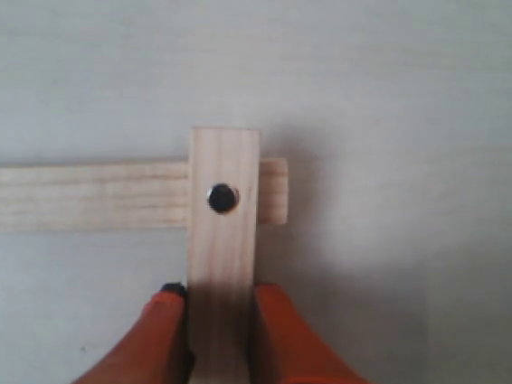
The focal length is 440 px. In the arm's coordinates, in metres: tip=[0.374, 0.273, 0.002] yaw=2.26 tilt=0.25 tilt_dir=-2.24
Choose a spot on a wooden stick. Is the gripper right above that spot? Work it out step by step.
Wooden stick: pixel (222, 236)
Going straight down, the gripper lands at: (221, 315)
Offset right in the picture ≈ 0.001 m
Offset up in the picture ≈ 0.024 m
Picture right, in the arm's axes = (cos(yaw), sin(yaw)) = (cos(2.26), sin(2.26)) = (-0.636, 0.772)
Picture up, in the arm's axes = (-sin(yaw), cos(yaw)) = (-0.772, -0.636)
Move = offset right × picture right + offset up × picture up = 0.001 × (-0.636, 0.772) + 0.024 × (-0.772, -0.636) = (-0.019, -0.014) m
Goal = tip + move = (0.374, 0.273) + (-0.019, -0.014) = (0.355, 0.259) m
Distance to move = √((-0.019)² + (-0.014)²) = 0.024 m
Lined up (within 0.02 m)? 0.024 ≥ 0.02, so no
